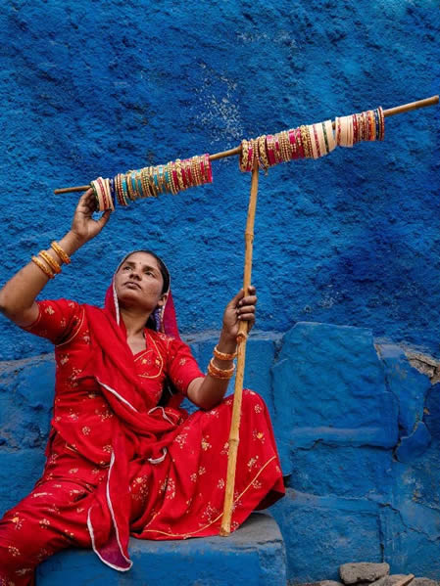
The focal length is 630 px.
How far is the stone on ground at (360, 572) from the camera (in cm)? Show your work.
Edge pixels: (338, 574), (389, 572)
Real span ≈ 20.8 cm
Apparent span = sqrt((389 - 338)^2 + (574 - 572)^2) = 51 px
Depth = focal length * real span / apparent span = 630 * 20.8 / 51 = 256.9 cm
